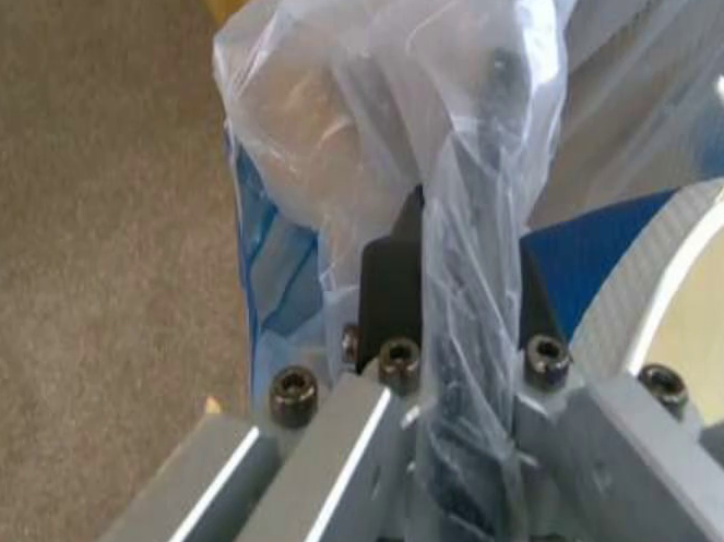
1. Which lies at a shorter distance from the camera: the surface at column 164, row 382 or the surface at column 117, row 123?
surface at column 164, row 382
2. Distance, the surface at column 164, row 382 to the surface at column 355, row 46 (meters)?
0.451
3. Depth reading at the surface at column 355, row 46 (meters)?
0.140
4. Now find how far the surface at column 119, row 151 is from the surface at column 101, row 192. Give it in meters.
0.046
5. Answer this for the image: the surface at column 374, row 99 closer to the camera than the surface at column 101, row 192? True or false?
True.
